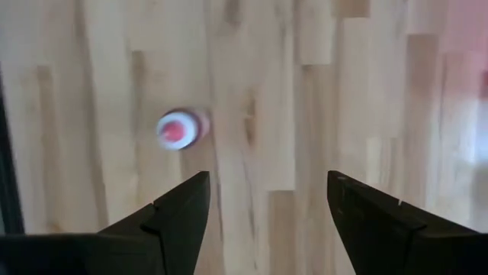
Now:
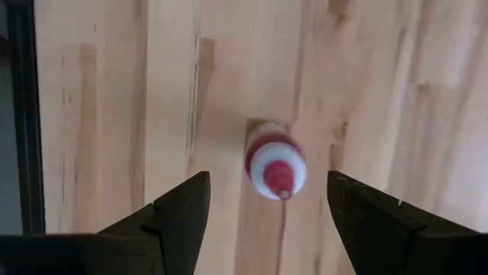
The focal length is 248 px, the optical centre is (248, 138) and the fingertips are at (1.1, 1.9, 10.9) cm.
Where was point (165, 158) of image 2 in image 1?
[117, 146]
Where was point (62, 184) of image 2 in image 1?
[32, 177]
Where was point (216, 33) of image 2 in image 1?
[143, 47]
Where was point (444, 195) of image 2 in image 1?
[338, 146]
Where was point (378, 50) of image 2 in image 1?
[267, 45]
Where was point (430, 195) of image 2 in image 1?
[328, 150]
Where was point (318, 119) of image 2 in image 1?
[231, 101]
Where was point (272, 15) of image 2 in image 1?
[183, 29]
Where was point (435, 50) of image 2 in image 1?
[309, 39]
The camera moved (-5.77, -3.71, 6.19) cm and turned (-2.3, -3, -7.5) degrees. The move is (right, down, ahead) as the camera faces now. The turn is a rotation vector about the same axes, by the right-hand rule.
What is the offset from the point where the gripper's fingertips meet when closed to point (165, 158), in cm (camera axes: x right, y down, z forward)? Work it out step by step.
Same point in image 1: (117, 146)
Lens distortion: small
With the camera's turn undone = (117, 146) rotated by (2.3, 3, 7.5) degrees = (134, 120)
Disparity in y = 120 - 158 = -38 px
Pixels from centre = 120 - 138 = -18 px
Depth = (focal length * move down - pixels from centre * move ahead) / disparity = (248 * (-3.71) - (-18) * 6.19) / (-38) = (-920.08 - (-111.42)) / (-38) = -808.66 / (-38) = 21.3 cm
Right of the camera = (x - centre x) * depth / focal length = (165 - 248) * 21.3 / 248 = -7.1 cm
Down from the camera = (y - centre y) * depth / focal length = (158 - 138) * 21.3 / 248 = 1.7 cm
Offset = (right, down, depth) - fingertips = (-7.1, 1.7, 21.3) - (1.1, 1.9, 10.9) = (-8.2, -0.2, 10.4) cm
Between the fingers? no
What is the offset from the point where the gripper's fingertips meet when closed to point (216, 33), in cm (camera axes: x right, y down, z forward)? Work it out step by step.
Same point in image 1: (143, 47)
Lens distortion: small
With the camera's turn undone = (143, 47) rotated by (2.3, 3, 7.5) degrees = (170, 25)
Disparity in x = 170 - 216 = -46 px
Pixels from centre = 170 - 248 = -78 px
Depth = (focal length * move right - pixels from centre * move ahead) / disparity = (248 * (-5.77) - (-78) * 6.19) / (-46) = (-1430.96 - (-482.82)) / (-46) = -948.14 / (-46) = 20.6 cm
Right of the camera = (x - centre x) * depth / focal length = (216 - 248) * 20.6 / 248 = -2.7 cm
Down from the camera = (y - centre y) * depth / focal length = (33 - 138) * 20.6 / 248 = -8.7 cm
Offset = (right, down, depth) - fingertips = (-2.7, -8.7, 20.6) - (1.1, 1.9, 10.9) = (-3.8, -10.6, 9.7) cm
Between the fingers? no
